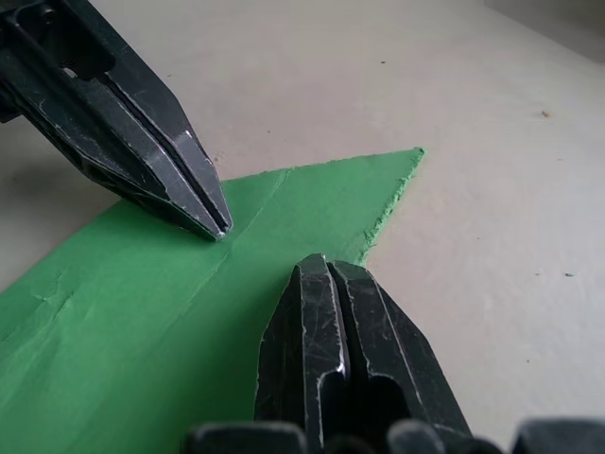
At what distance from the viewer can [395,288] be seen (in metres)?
0.102

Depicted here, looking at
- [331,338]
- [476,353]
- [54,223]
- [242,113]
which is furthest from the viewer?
[242,113]

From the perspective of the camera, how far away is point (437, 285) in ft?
0.336

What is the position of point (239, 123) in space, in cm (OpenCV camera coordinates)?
(-2.4, -3.8, 13.9)

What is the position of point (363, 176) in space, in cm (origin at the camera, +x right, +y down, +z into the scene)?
(2.0, -1.6, 12.4)

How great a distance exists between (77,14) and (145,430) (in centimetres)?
10.8

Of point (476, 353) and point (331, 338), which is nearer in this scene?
point (331, 338)

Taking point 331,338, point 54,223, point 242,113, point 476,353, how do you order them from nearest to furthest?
point 331,338, point 476,353, point 54,223, point 242,113

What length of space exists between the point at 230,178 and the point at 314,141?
3.3cm

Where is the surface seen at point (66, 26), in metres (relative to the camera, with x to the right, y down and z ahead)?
(-0.065, -0.054, 0.100)

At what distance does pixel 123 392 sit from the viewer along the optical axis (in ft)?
0.289

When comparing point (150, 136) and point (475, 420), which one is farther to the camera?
point (150, 136)

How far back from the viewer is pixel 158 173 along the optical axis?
10.1 centimetres

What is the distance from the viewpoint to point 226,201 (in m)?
0.114

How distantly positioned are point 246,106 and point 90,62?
2.22 inches

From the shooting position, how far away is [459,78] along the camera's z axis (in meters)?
0.158

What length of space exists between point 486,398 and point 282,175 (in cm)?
8.5

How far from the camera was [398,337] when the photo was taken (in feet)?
0.216

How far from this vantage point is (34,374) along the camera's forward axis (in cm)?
8.9

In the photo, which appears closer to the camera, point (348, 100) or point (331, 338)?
point (331, 338)

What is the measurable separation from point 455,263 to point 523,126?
0.242 feet

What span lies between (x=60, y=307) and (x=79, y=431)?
3.3 centimetres

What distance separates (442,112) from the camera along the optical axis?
0.144 meters
